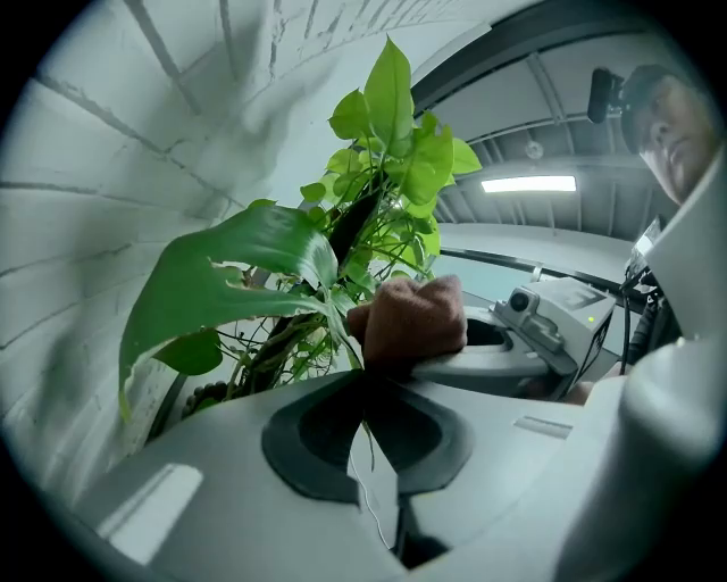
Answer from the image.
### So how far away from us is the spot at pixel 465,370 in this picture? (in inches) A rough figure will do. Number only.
3

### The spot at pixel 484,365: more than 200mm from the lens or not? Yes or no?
no

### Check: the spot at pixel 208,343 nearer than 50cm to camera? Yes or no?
yes

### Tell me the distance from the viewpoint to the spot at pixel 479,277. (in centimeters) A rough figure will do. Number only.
242

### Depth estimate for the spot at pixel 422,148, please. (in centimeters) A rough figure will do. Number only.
21

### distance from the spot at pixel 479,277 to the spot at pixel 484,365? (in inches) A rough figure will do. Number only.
116

